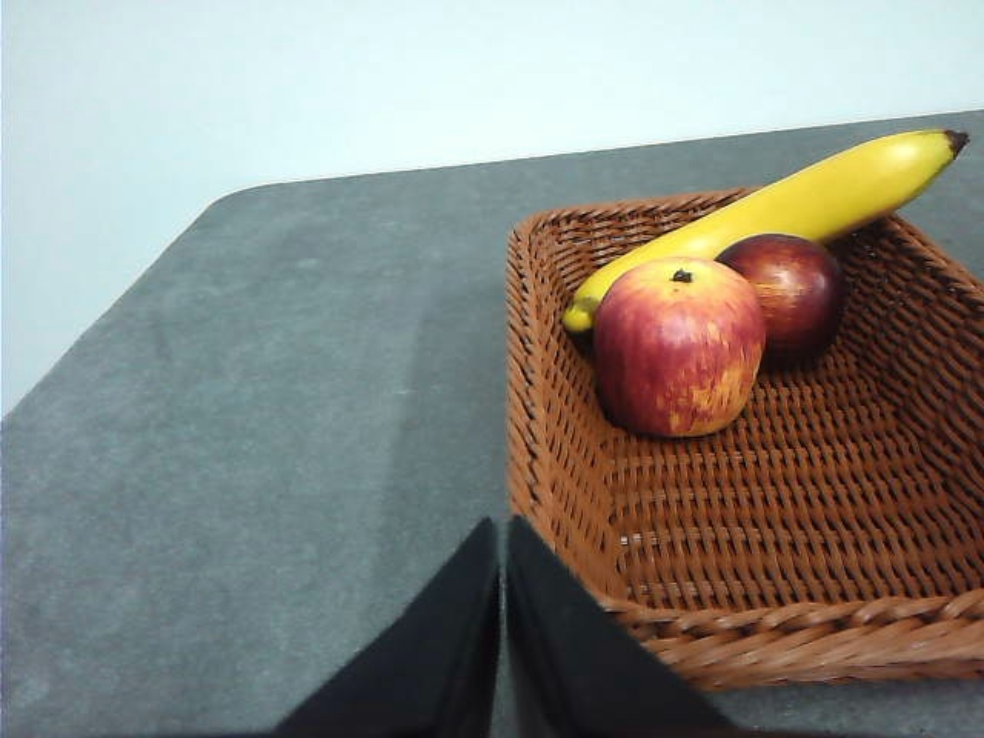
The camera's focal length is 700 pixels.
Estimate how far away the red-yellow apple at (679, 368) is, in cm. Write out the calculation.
Physical size ≈ 7.4 cm
Edges: (679, 257), (679, 435)
Apparent size = 435 − 257 = 178 px
Depth = focal length × physical size / apparent size = 700 × 7.4 / 178 = 29.1 cm
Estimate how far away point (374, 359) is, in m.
0.399
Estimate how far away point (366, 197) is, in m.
0.656
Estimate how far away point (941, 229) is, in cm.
46.3
